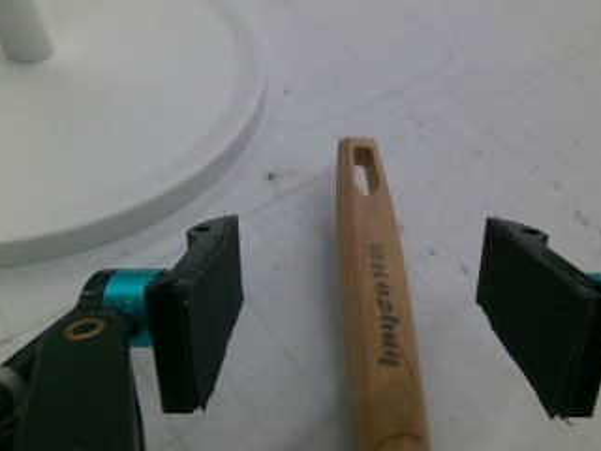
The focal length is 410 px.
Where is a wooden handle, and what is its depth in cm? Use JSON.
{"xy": [385, 389], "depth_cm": 11.6}
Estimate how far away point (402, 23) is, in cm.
26.8
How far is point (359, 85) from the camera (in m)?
0.224
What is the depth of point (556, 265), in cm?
7.7
